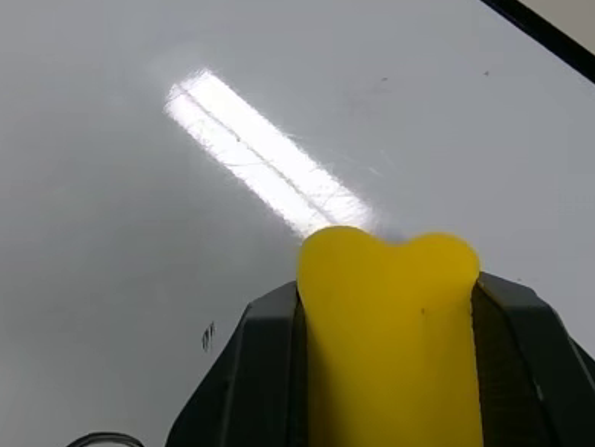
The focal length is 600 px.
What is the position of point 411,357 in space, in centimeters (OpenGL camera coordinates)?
(1.7, -2.0, -8.8)

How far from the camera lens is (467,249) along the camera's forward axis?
0.317ft

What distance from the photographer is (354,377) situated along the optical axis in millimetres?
87

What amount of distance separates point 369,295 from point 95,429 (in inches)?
2.78

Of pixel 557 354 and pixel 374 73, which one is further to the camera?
pixel 374 73

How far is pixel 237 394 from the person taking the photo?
6.9 cm

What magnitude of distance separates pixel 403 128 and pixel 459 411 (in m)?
0.066

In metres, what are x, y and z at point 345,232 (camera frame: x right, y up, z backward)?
(0.008, -0.002, -0.098)

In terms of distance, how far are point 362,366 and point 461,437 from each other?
0.017 m

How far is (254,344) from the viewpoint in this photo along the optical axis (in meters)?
0.075

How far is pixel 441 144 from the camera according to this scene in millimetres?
128

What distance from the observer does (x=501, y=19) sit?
0.437ft

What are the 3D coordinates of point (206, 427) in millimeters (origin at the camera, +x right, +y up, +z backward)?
(-10, -23, -66)

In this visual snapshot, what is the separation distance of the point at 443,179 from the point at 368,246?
38mm

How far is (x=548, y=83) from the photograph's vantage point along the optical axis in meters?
0.127

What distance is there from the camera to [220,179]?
0.137 meters

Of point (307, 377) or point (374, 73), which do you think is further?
point (374, 73)

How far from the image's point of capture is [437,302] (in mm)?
91
